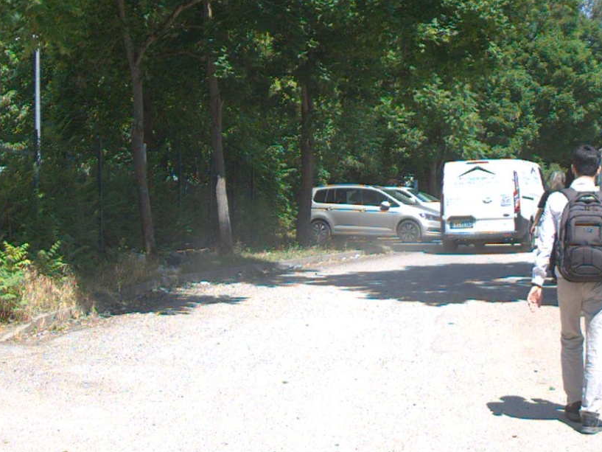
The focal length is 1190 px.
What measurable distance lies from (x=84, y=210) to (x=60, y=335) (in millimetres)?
5387

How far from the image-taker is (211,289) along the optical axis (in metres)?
17.3

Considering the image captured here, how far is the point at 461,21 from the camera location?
25524mm

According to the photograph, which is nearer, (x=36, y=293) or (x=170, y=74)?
(x=36, y=293)

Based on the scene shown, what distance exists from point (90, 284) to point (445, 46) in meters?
13.9

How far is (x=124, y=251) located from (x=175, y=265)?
269 cm

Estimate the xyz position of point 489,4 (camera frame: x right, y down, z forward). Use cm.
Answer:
(402, -450, 2544)

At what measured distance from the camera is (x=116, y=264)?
1718 cm

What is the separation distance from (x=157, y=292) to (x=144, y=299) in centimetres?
107

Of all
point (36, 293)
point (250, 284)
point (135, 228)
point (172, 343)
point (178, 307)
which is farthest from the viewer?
point (135, 228)

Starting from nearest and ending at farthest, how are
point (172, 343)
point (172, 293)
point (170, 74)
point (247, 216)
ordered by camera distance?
point (172, 343), point (172, 293), point (170, 74), point (247, 216)

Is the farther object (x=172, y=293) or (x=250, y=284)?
(x=250, y=284)

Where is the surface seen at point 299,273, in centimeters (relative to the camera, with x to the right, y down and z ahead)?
(-3, 78, 2069)

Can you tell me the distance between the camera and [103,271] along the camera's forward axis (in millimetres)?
16086

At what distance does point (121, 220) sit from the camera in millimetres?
19691

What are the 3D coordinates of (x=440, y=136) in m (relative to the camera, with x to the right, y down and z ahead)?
(5.78, -3.55, 49.67)

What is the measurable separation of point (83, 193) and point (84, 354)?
22.1 ft

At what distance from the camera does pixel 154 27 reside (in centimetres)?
2079

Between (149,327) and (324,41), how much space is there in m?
12.6

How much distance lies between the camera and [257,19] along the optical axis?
875 inches

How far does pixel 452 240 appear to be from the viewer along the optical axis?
87.2 feet

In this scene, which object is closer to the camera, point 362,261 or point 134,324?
point 134,324

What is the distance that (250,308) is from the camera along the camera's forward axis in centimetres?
1484
